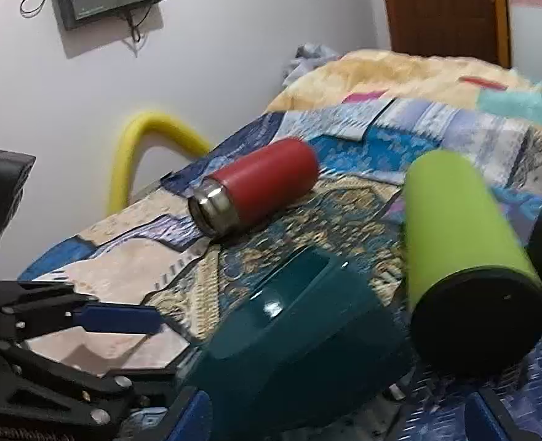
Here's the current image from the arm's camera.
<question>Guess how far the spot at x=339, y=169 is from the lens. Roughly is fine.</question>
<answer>Approximately 59 centimetres.</answer>
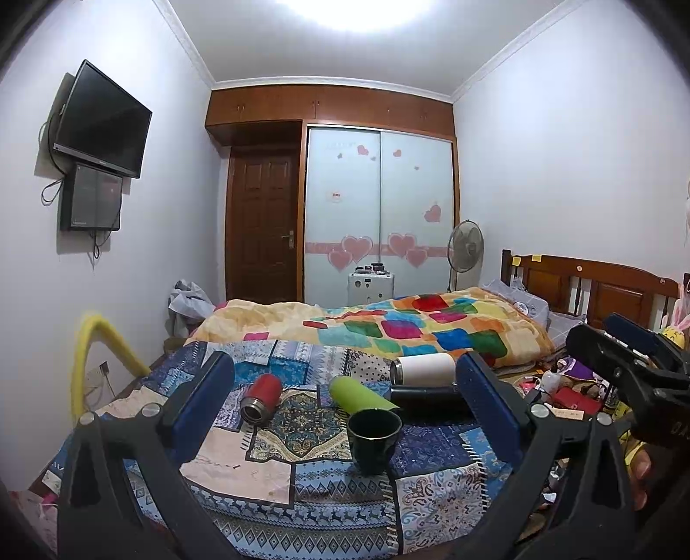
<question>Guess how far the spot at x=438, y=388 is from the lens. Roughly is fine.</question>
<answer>Approximately 45 centimetres.</answer>
